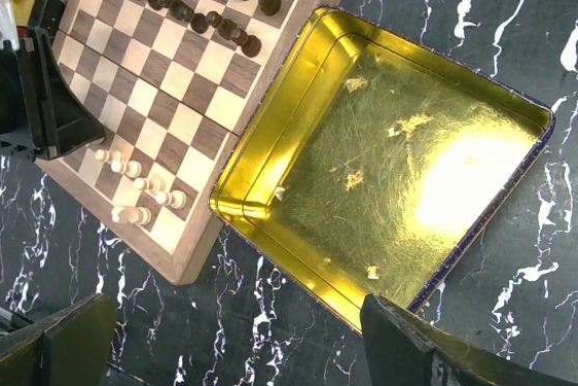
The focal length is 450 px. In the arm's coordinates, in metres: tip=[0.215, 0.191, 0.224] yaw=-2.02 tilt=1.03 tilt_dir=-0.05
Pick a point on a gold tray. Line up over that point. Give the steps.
Gold tray: pixel (397, 154)
Spot straight below the gripper: (396, 284)
Error right in the picture ≈ 0.005 m
Error up in the picture ≈ 0.093 m
Picture right, in the arm's axes = (cos(yaw), sin(yaw)) = (cos(-2.02), sin(-2.02)) = (-0.434, -0.901)
Picture up, in the arm's axes = (-sin(yaw), cos(yaw)) = (0.901, -0.434)
Move = error right × picture right + error up × picture up = 0.005 × (-0.434, -0.901) + 0.093 × (0.901, -0.434) = (0.082, -0.045) m
Target = tip + move = (0.215, 0.191) + (0.082, -0.045) = (0.297, 0.146) m
Distance to move = √(0.082² + (-0.045)²) = 0.094 m
Lined up before the move (within 0.02 m)? 0.094 ≥ 0.02, so no
